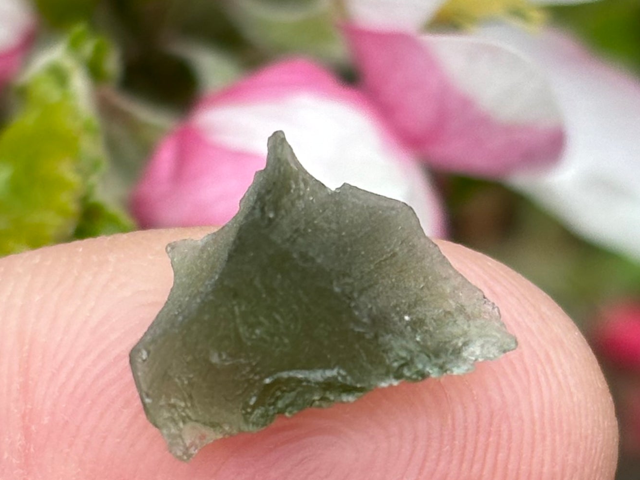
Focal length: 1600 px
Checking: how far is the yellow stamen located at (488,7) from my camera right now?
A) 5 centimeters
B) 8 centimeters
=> B
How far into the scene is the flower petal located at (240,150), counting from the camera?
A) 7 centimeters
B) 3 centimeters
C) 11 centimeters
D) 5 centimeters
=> A
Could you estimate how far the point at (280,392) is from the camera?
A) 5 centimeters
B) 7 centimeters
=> B
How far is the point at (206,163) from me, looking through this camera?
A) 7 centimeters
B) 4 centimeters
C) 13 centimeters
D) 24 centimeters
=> A
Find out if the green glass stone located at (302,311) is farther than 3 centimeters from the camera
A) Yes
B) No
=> A
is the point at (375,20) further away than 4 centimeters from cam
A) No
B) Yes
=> B
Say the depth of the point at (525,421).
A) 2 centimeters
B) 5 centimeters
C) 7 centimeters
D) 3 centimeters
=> C
